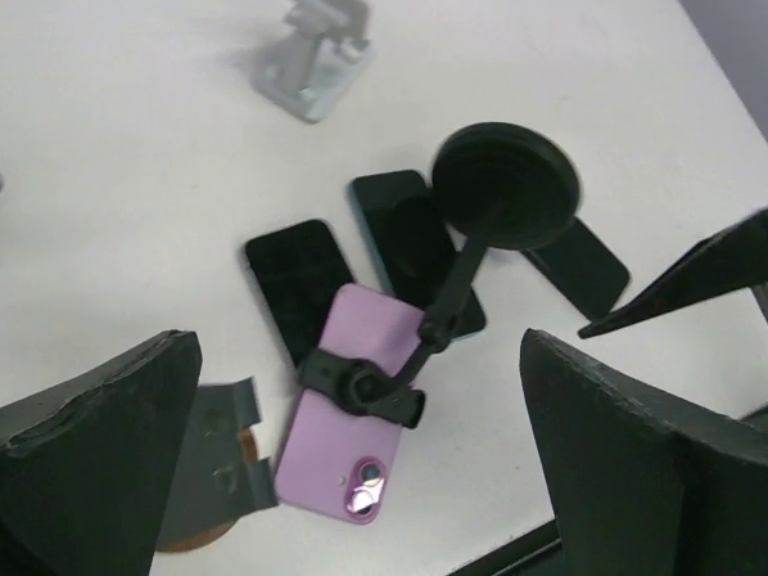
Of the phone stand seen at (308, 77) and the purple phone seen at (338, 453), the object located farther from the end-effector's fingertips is the phone stand.
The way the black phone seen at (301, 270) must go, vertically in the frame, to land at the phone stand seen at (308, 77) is up.
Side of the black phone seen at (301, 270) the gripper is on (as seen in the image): right
